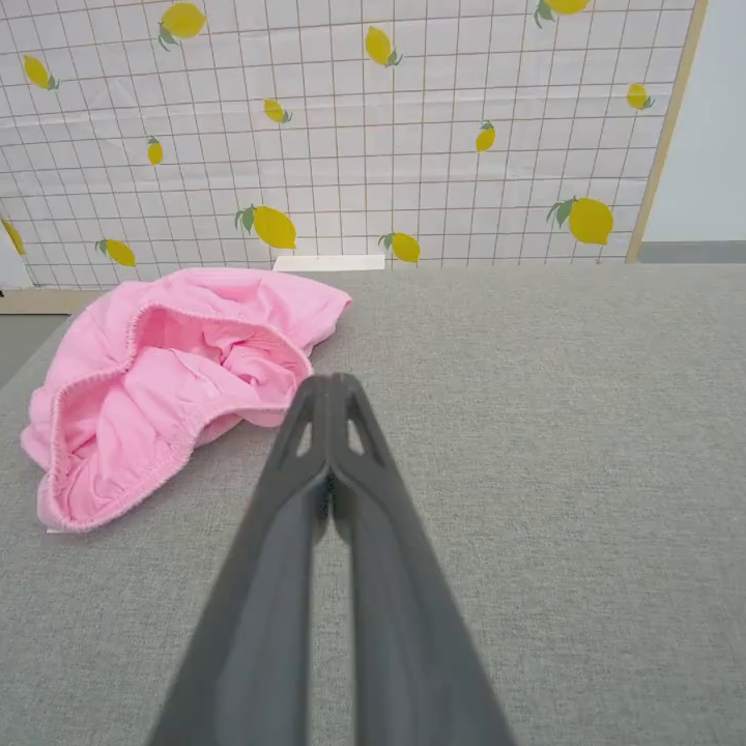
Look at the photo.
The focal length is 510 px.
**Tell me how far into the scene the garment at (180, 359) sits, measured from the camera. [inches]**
It's roughly 12.1 in from the lens.

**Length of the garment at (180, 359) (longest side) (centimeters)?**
21.5 cm.

